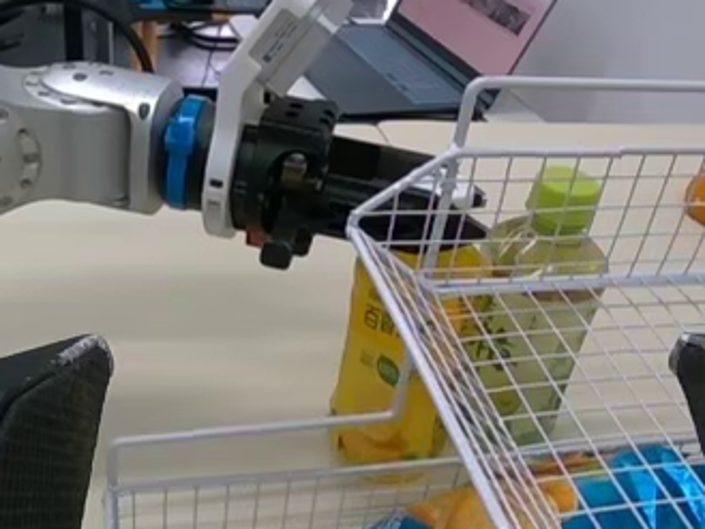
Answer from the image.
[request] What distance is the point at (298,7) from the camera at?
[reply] The point at (298,7) sits about 34.3 centimetres away.
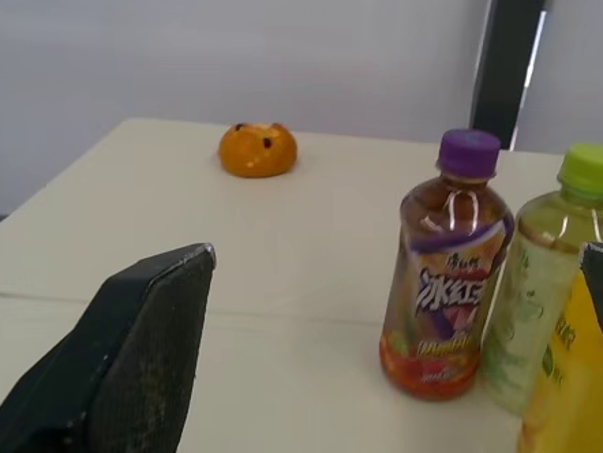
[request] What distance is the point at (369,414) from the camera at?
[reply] The point at (369,414) sits about 31.7 centimetres away.
